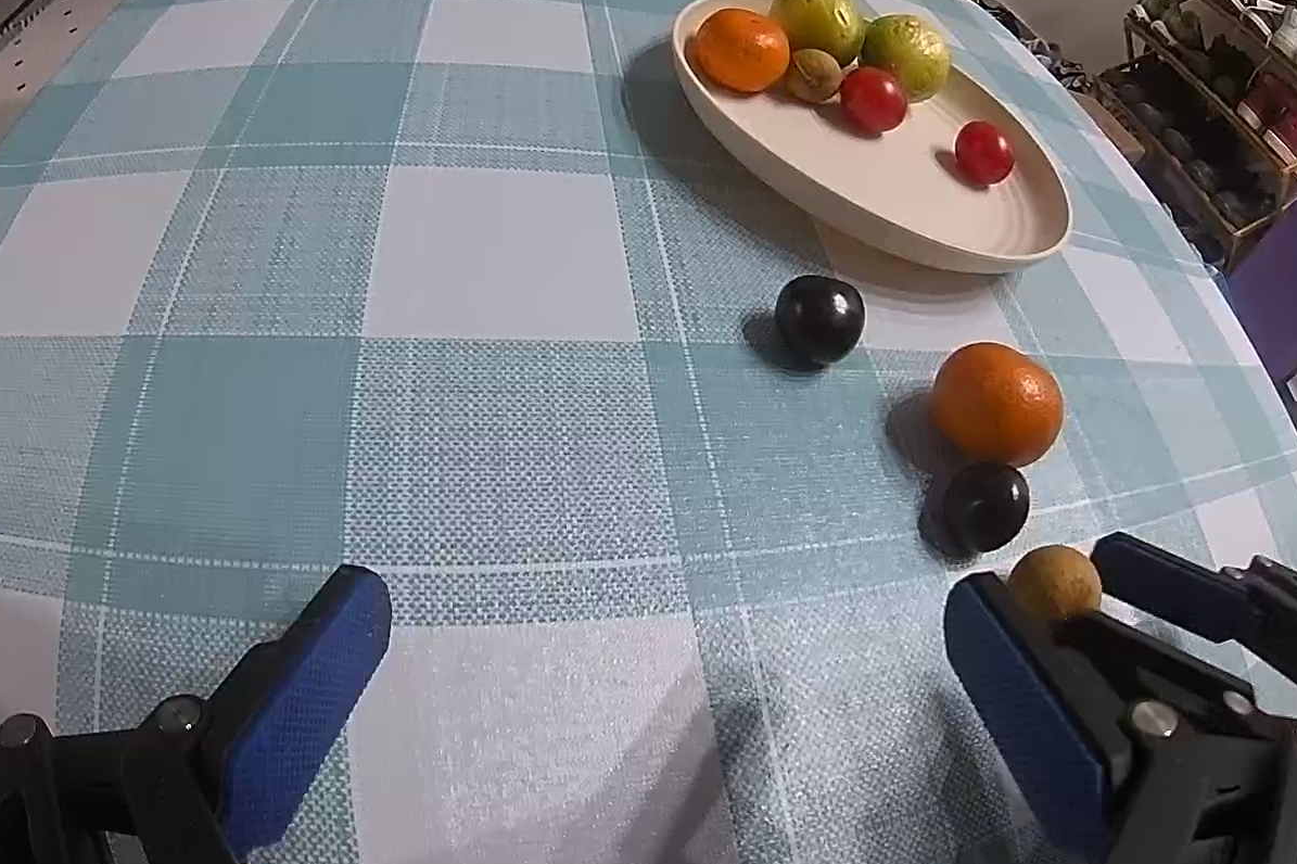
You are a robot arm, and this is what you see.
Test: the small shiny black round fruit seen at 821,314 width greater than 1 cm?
yes
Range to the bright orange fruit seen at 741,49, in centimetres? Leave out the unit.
25
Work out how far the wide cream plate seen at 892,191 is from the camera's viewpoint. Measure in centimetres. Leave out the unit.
26
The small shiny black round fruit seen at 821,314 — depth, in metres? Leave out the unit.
0.18
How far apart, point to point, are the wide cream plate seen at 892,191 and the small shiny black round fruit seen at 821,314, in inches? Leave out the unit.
4
